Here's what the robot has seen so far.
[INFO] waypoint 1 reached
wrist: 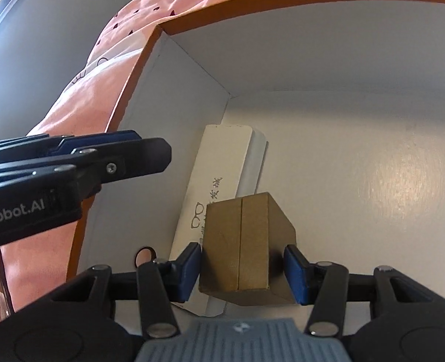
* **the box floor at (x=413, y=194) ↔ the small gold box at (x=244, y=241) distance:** 13.0cm
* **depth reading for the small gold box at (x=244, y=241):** 14.2cm
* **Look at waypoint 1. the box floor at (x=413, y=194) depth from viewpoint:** 16.5cm
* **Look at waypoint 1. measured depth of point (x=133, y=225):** 20.8cm
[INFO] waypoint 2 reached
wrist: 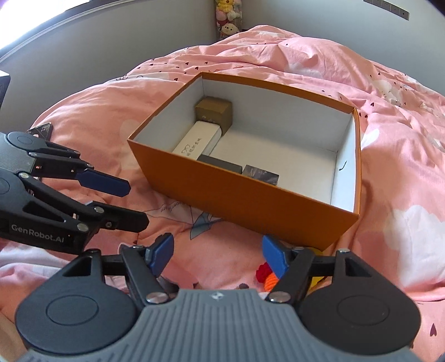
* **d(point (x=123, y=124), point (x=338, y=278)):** 39.0cm
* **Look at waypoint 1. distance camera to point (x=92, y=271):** 8.7cm
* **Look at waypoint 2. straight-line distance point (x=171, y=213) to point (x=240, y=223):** 10.9cm
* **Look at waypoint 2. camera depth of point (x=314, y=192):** 32.7cm
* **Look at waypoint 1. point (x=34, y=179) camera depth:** 7.6cm
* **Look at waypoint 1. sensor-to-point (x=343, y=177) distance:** 20.0cm
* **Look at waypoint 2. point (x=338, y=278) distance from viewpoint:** 6.1cm
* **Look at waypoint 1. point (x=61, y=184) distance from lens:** 8.4cm
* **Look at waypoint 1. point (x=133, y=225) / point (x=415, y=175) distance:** 21.7cm
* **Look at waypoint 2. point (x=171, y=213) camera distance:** 32.3cm
